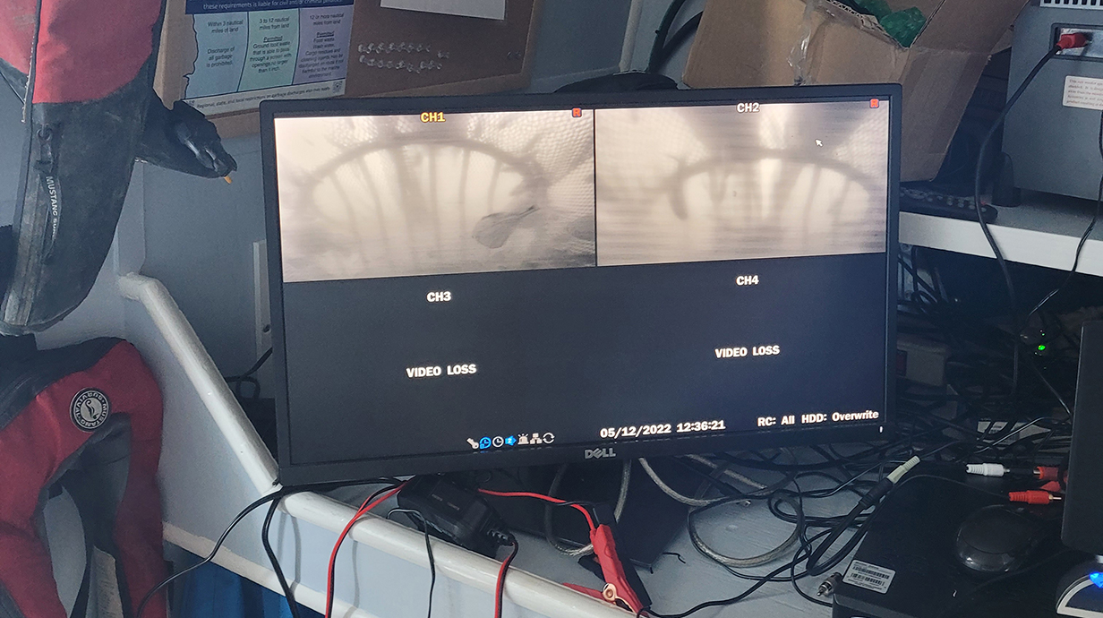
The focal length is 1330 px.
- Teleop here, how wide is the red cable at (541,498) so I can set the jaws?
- 0.4 cm
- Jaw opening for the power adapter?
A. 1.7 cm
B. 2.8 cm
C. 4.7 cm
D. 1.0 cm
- C
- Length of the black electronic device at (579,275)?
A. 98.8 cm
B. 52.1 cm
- B
